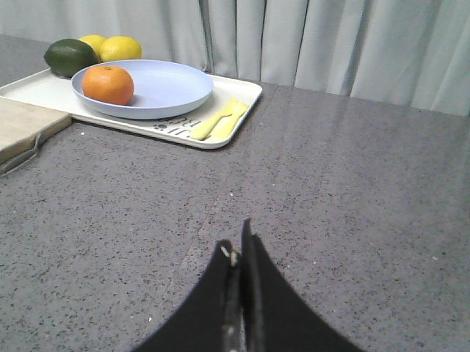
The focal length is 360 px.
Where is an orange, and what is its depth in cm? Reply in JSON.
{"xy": [106, 83], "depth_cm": 51.8}
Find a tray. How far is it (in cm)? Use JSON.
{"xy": [42, 89], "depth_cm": 60.0}
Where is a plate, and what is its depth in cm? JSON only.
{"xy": [170, 89], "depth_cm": 65.6}
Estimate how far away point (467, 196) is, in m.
0.45
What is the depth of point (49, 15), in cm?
81.1
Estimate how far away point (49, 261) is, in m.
0.31
